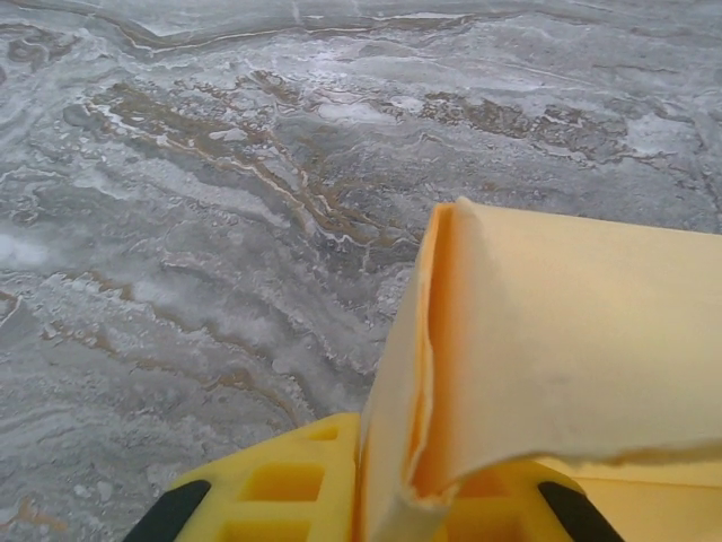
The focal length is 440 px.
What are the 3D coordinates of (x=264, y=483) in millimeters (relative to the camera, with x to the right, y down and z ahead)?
(-16, 34, 70)

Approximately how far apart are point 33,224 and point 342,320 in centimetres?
12.1

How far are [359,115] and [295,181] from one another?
0.056 m

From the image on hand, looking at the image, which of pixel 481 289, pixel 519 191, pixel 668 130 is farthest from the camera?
pixel 668 130

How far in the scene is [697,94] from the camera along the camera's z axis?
0.930ft

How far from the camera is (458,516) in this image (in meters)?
0.057

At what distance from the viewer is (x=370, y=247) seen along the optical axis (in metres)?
0.180

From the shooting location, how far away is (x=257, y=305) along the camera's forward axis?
0.159 meters

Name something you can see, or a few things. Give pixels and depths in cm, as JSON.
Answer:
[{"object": "paper box", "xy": [565, 339], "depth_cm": 5.6}]

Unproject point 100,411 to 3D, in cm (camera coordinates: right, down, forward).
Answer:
(-8.1, 4.2, 13.3)

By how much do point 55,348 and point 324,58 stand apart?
19.2cm

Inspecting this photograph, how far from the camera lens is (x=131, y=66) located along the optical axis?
0.712 feet

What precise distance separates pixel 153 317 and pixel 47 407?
39 mm

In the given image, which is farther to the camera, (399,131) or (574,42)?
(574,42)

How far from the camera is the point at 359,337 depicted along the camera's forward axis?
0.159m

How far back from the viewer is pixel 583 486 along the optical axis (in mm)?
143

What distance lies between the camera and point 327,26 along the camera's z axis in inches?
10.28
